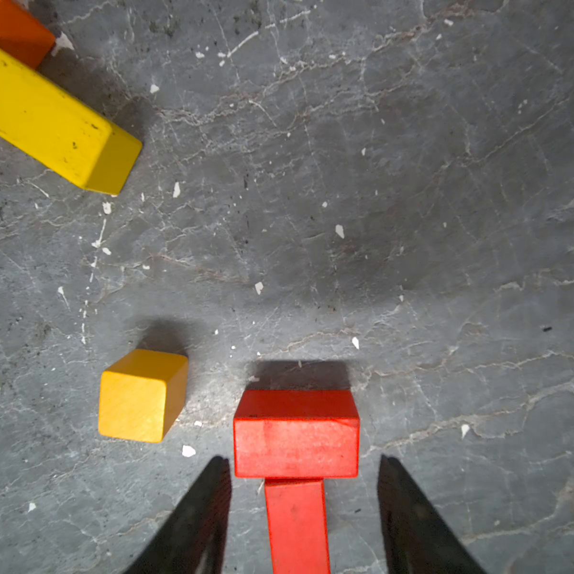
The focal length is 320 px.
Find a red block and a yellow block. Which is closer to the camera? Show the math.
Red block: pixel (294, 429), depth ≈ 15.2 cm
Yellow block: pixel (5, 96), depth ≈ 12.8 cm
Compare the depths: 12.8 < 15.2
Answer: yellow block
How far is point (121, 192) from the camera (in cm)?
16.2
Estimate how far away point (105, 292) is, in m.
0.169
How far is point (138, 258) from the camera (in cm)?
16.7
